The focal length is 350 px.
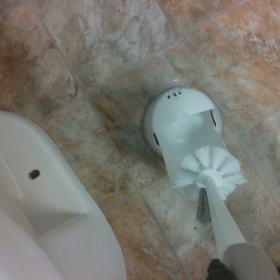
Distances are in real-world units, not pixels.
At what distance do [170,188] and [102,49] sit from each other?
25.7 cm

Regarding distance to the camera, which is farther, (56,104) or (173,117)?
(56,104)

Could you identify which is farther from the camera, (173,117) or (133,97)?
(133,97)

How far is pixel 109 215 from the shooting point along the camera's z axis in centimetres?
59.8

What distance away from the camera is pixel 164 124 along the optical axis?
0.435 meters

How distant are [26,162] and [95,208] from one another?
0.445 ft

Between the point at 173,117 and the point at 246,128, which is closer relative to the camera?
the point at 173,117

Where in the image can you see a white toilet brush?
(210,168)

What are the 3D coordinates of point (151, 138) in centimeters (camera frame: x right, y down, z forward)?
(1.8, -0.2, 57.0)

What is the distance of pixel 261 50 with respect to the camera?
571mm

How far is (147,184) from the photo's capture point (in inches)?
23.31

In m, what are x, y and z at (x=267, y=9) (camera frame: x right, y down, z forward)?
(0.207, -0.213, 0.570)

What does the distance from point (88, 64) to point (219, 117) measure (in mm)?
233

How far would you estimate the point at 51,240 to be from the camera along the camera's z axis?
0.514 m

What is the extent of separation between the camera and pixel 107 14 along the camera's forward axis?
1.952 feet

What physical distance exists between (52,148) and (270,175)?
364 mm

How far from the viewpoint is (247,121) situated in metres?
0.575

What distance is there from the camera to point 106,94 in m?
0.597
